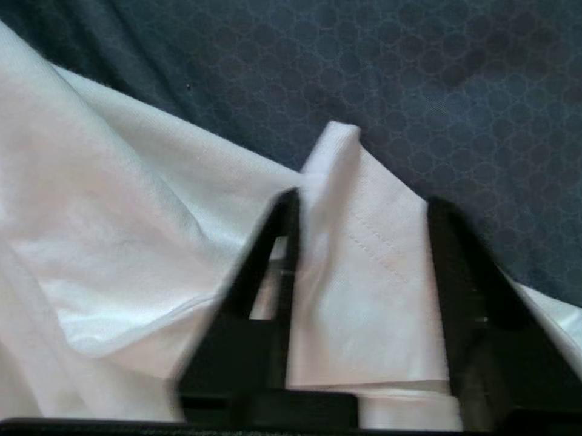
The camera sees the spot at pixel (569, 217) at a depth of 11.9cm.
From the camera's viewpoint, the closer of the spot at pixel (473, 25) and the spot at pixel (138, 385) is the spot at pixel (473, 25).
The camera's distance to the spot at pixel (178, 19) comes out to 12.7cm.
The distance from the camera to the spot at pixel (248, 167) is 11.9cm.
Taking depth into account, the spot at pixel (138, 385) and the spot at pixel (569, 217) are 15.9cm apart.
